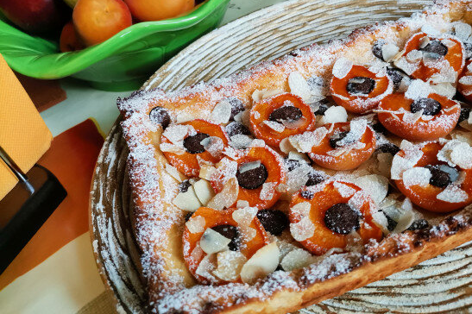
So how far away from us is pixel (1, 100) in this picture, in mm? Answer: Close to 318 millimeters.
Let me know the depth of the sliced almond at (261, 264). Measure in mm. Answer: It's about 273 millimeters away.
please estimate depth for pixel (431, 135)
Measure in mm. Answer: Estimated at 317 millimeters.
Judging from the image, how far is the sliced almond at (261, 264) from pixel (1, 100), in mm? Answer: Close to 166 millimeters.
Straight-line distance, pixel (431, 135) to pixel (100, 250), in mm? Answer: Just about 180 millimeters.
